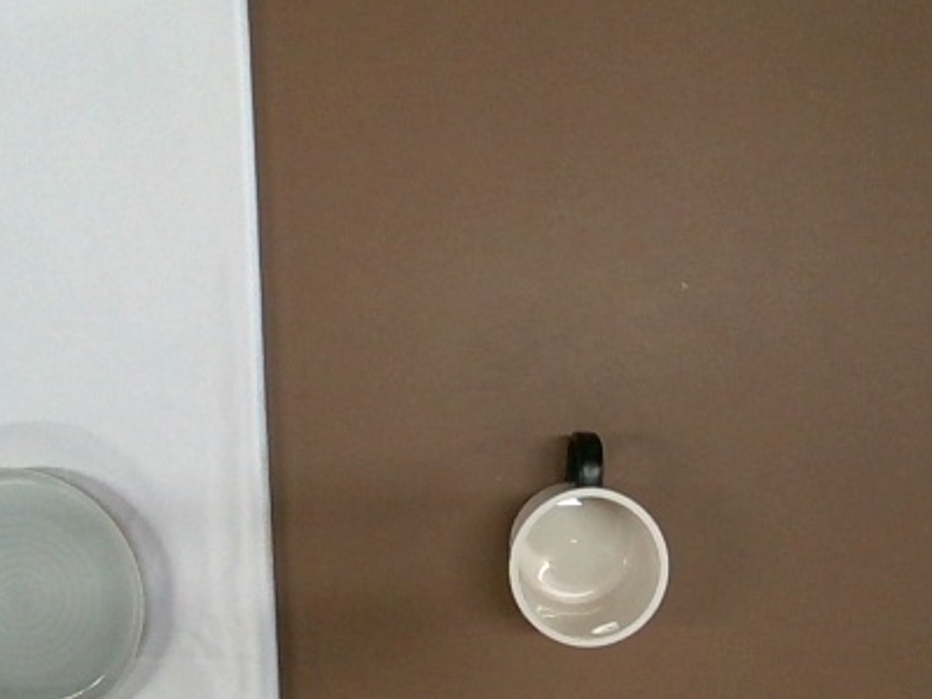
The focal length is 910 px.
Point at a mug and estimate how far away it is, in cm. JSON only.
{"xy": [585, 566], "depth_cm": 61.6}
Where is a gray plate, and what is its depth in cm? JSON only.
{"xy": [10, 599], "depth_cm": 61.8}
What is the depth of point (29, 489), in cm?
61.0
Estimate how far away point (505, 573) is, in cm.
62.2
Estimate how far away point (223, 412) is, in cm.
61.1
